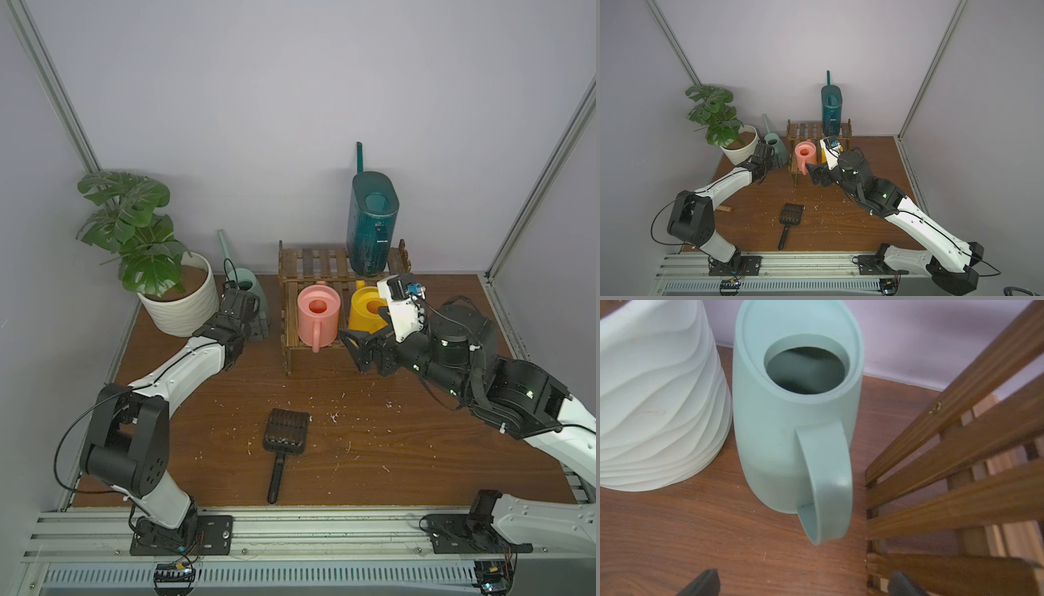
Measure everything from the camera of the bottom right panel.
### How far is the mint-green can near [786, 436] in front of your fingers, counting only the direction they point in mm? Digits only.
57

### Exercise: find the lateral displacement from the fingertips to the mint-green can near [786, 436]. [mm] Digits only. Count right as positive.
-10

